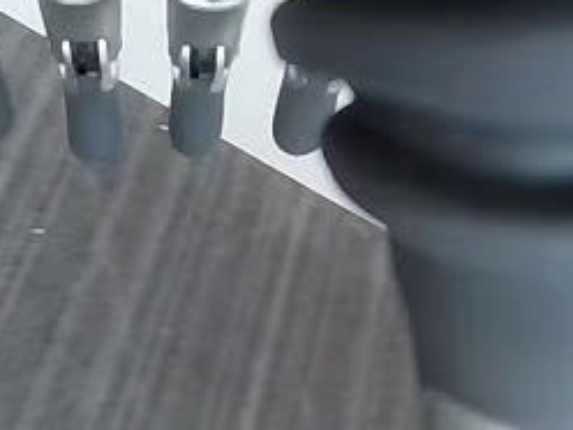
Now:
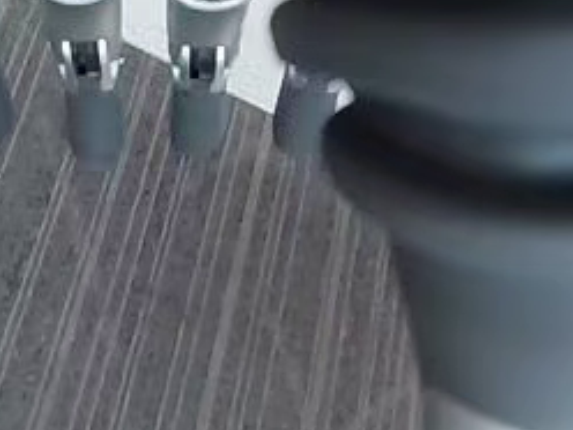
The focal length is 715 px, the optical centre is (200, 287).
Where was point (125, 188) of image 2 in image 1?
[164, 248]
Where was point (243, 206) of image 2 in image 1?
[279, 274]
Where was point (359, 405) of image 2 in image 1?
out of view
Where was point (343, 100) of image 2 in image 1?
on the gripper
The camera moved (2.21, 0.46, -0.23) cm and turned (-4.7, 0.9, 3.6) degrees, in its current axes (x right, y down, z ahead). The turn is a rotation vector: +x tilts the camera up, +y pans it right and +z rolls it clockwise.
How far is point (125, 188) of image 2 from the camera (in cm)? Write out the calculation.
In image 1: (164, 248)
Lens distortion: small
Without the rotation = (164, 248) rotated by (4.7, -0.9, -3.6) degrees = (148, 191)
Disparity in x = 148 - 125 = 23 px
Pixels from centre = 148 - 200 = -52 px
Depth = (focal length · move right - pixels from centre · move ahead) / disparity = (715 · 2.21 - (-52) · (-0.23)) / 23 = (1580.15 - 11.96) / 23 = 1568.19 / 23 = 68.2 cm
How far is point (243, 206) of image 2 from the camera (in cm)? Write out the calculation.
In image 1: (279, 274)
Lens distortion: small
Without the rotation = (279, 274) rotated by (4.7, -0.9, -3.6) degrees = (265, 211)
Disparity in x = 265 - 243 = 22 px
Pixels from centre = 265 - 200 = 65 px
Depth = (focal length · move right - pixels from centre · move ahead) / disparity = (715 · 2.21 - 65 · (-0.23)) / 22 = (1580.15 - (-14.95)) / 22 = 1595.1 / 22 = 72.5 cm
